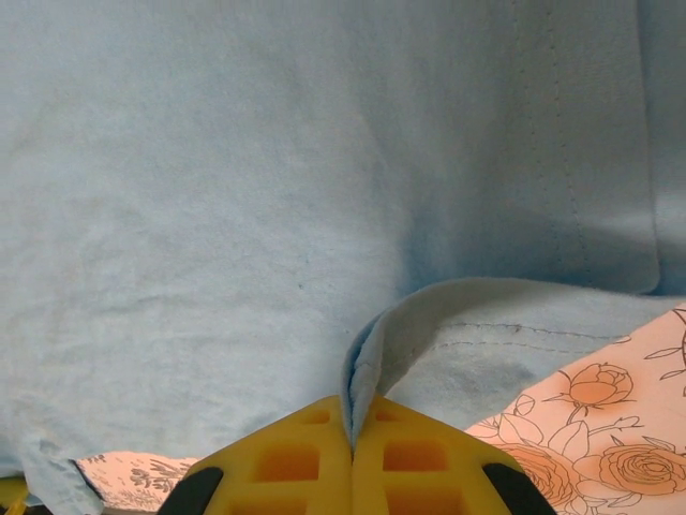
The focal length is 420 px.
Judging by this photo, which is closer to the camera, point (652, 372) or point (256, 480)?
point (256, 480)

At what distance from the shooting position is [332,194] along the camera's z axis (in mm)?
127

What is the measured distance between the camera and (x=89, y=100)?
0.142 meters

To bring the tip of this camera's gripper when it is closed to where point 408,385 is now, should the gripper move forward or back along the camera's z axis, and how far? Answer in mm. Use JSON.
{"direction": "forward", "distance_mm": 47}

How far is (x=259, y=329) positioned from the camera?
0.558 ft

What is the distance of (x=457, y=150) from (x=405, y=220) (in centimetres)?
2.5

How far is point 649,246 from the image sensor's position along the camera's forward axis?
0.104 meters

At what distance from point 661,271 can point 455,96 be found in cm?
6.9

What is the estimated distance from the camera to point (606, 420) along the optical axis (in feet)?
0.444

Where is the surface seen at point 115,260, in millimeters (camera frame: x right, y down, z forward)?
(-100, 1, 180)

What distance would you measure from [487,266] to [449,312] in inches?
0.69

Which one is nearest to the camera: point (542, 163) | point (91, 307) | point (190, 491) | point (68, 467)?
point (190, 491)

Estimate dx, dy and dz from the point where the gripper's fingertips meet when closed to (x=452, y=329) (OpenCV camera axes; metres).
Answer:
(0.030, -0.014, 0.031)

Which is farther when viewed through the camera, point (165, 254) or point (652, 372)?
point (165, 254)

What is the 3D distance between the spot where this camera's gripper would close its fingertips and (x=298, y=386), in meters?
0.092

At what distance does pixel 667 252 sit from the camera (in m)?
0.104

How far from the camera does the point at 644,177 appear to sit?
0.097 meters

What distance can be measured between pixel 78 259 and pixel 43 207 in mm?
26

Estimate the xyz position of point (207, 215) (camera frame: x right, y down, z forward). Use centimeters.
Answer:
(-5.0, -1.5, 14.9)

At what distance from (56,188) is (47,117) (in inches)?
1.22

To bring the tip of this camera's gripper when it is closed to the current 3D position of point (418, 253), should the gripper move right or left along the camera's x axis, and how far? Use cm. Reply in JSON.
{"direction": "right", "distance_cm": 2.1}

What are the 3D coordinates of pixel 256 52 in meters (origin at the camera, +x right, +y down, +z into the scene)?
(-0.024, -0.056, 0.113)

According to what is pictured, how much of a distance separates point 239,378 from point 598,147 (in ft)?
0.543

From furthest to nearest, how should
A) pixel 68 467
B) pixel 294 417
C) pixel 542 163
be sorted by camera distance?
pixel 68 467
pixel 542 163
pixel 294 417

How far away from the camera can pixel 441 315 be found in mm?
120

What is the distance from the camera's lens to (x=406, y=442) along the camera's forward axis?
0.233 feet

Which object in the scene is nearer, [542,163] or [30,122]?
[542,163]
